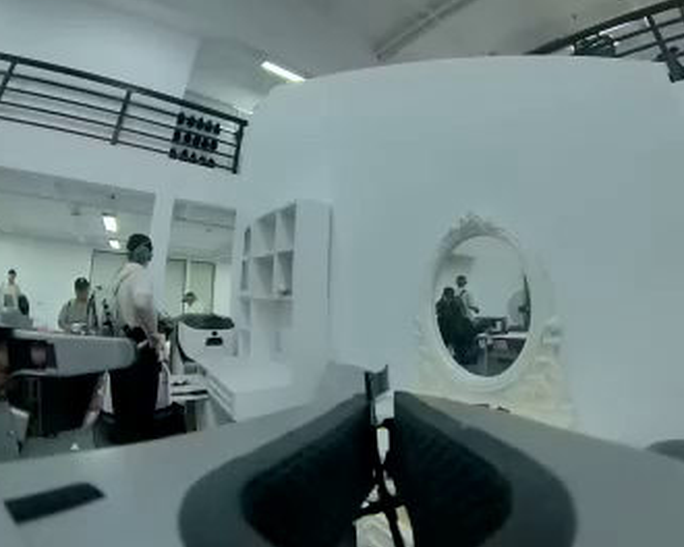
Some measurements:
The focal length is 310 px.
Find the distance between the spot at (361, 301) and the camera.
A. 1.75m B. 0.85m
Answer:
A.
What depth would a depth sensor at the camera report for the spot at (287, 208)?
A. 3.70m B. 2.08m
Answer:
B.
Estimate the camera's range to the spot at (450, 369).
A. 0.64m B. 1.23m
Answer:
B.
For this photo, is the spot at (662, 127) or the spot at (564, 88) closer to the camera?
A. the spot at (564, 88) B. the spot at (662, 127)
Answer:
B.
The spot at (202, 402): more than 3.1m from the lens or not?
A. No B. Yes
Answer:
A.
Estimate how far from the lens the spot at (542, 355) is.
A. 0.43m B. 0.94m C. 0.20m D. 2.03m
Answer:
B.
